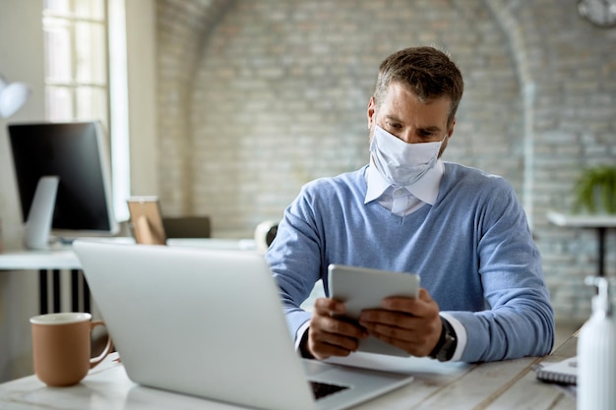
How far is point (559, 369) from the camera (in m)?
1.218
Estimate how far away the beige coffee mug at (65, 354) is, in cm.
121.1
